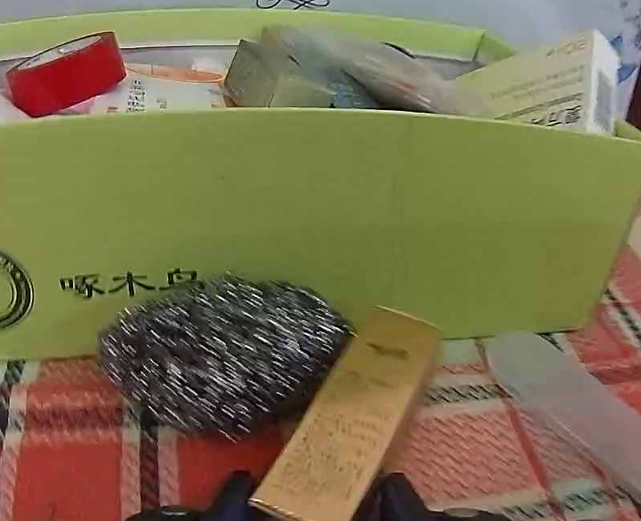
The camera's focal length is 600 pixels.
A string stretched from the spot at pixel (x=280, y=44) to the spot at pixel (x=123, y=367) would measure 167 millimeters.
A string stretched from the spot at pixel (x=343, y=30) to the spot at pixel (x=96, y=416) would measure 225 millimeters.
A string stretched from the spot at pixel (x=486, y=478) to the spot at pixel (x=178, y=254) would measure 118 millimeters.
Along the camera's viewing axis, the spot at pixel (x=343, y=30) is 297 millimeters out.
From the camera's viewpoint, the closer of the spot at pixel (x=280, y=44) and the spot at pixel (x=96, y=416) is the spot at pixel (x=96, y=416).
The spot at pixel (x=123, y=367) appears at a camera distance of 162 millimeters.
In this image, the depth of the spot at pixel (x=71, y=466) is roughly 159 millimeters.
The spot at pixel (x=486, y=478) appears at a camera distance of 173 millimeters.
